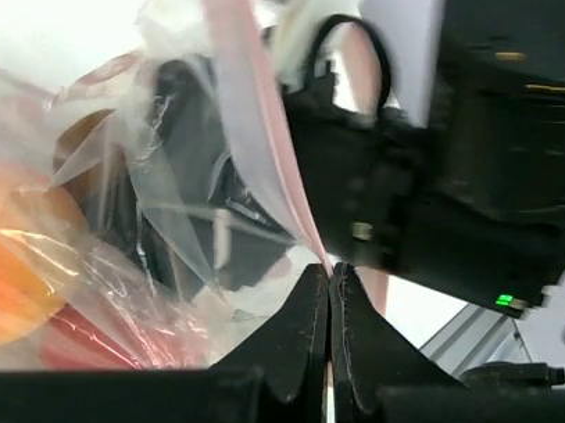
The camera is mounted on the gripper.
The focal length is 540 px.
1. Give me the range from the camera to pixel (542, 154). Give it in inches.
5.1
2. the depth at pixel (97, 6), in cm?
38.9
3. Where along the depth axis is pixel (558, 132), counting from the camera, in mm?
123
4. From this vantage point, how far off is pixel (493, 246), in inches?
6.8
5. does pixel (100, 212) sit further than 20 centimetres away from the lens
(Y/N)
Y
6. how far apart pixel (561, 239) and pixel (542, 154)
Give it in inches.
1.9
